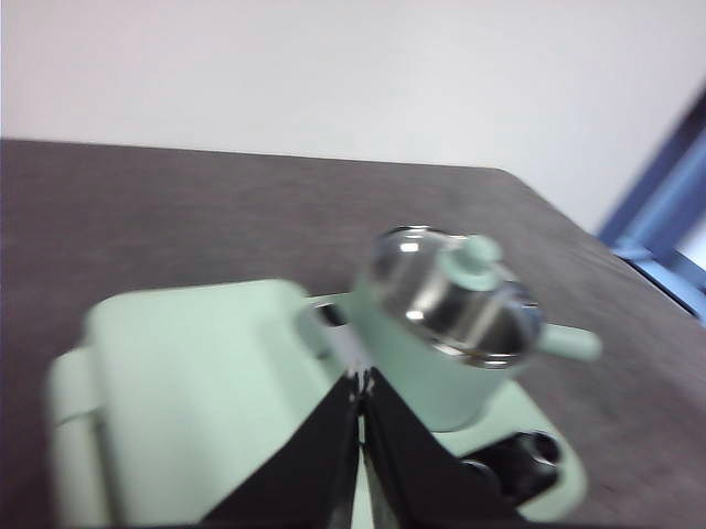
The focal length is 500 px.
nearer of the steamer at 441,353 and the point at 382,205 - the steamer at 441,353
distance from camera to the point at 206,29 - 632 mm
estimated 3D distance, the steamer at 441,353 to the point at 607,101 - 1092 mm
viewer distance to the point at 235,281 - 540 mm
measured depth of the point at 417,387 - 373 mm
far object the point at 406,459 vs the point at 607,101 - the point at 607,101
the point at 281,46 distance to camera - 698 mm
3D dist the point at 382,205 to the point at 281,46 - 273 mm
